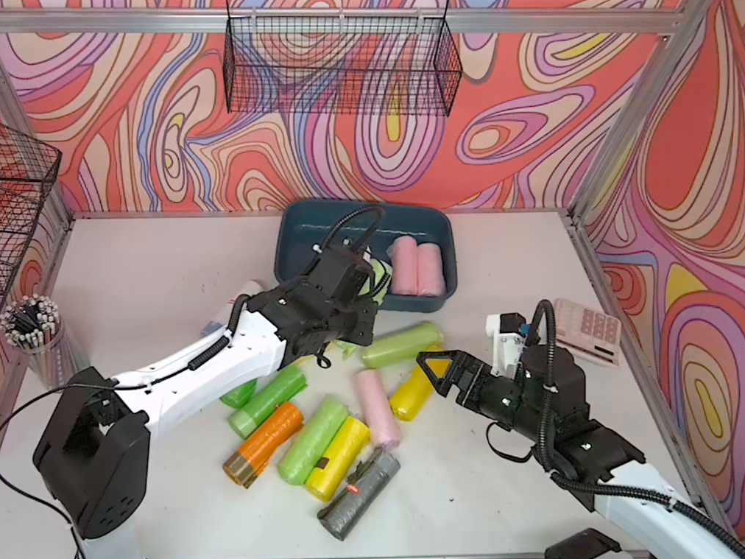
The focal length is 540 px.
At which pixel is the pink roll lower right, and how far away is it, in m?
(430, 278), 1.066 m
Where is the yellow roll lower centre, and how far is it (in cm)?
(326, 482), 82.2 cm
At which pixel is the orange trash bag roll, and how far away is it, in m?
(285, 422), 0.877 m
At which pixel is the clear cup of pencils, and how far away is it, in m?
(34, 322), 0.871 m
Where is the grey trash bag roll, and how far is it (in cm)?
(348, 510), 79.7 cm
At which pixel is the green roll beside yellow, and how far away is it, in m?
(322, 426), 0.868 m
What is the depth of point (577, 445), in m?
0.600
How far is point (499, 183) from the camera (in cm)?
121.5
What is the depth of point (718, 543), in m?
0.482
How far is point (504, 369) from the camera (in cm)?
73.3
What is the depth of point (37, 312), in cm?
84.0
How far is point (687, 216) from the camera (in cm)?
92.1
